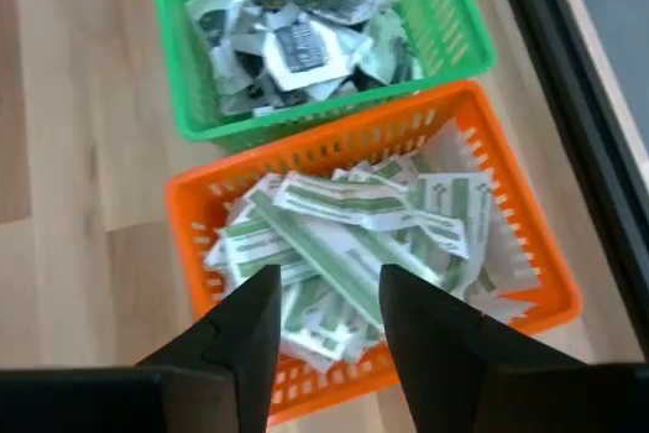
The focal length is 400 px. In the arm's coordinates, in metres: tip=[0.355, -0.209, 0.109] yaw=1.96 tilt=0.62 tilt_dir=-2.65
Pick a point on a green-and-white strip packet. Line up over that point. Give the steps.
Green-and-white strip packet: at (346, 251)
Going straight down, the gripper lands at: (333, 290)
Error right in the image ≈ 0.006 m
Error up in the image ≈ 0.017 m
Image right, in the arm's axes = (cos(yaw), sin(yaw)) = (cos(1.96), sin(1.96)) = (-0.379, 0.925)
Image up, in the arm's axes = (-sin(yaw), cos(yaw)) = (-0.925, -0.379)
Move = error right * image right + error up * image up = 0.006 * (-0.379, 0.925) + 0.017 * (-0.925, -0.379) = (-0.018, -0.001) m
New position = tip + move = (0.355, -0.209) + (-0.018, -0.001) = (0.337, -0.210) m
Distance to move = sqrt((-0.018)^2 + (-0.001)^2) = 0.018 m
Lined up before the move (within 0.02 m)? 0.018 < 0.02, so yes
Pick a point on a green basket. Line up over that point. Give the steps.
Green basket: at (445, 26)
Going straight down, the gripper lands at: (333, 290)
Error right in the image ≈ 0.063 m
Error up in the image ≈ 0.141 m
Image right, in the arm's axes = (cos(yaw), sin(yaw)) = (cos(1.96), sin(1.96)) = (-0.379, 0.925)
Image up, in the arm's axes = (-sin(yaw), cos(yaw)) = (-0.925, -0.379)
Move = error right * image right + error up * image up = 0.063 * (-0.379, 0.925) + 0.141 * (-0.925, -0.379) = (-0.154, 0.005) m
New position = tip + move = (0.355, -0.209) + (-0.154, 0.005) = (0.201, -0.204) m
Distance to move = sqrt((-0.154)^2 + 0.005^2) = 0.154 m
Lined up before the move (within 0.02 m)? 0.154 >= 0.02, so no
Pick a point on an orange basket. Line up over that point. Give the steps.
Orange basket: at (382, 131)
Going straight down, the gripper lands at: (333, 290)
Error right in the image ≈ 0.025 m
Error up in the image ≈ 0.077 m
Image right, in the arm's axes = (cos(yaw), sin(yaw)) = (cos(1.96), sin(1.96)) = (-0.379, 0.925)
Image up, in the arm's axes = (-sin(yaw), cos(yaw)) = (-0.925, -0.379)
Move = error right * image right + error up * image up = 0.025 * (-0.379, 0.925) + 0.077 * (-0.925, -0.379) = (-0.081, -0.006) m
New position = tip + move = (0.355, -0.209) + (-0.081, -0.006) = (0.274, -0.215) m
Distance to move = sqrt((-0.081)^2 + (-0.006)^2) = 0.081 m
Lined up before the move (within 0.02 m)? 0.081 >= 0.02, so no
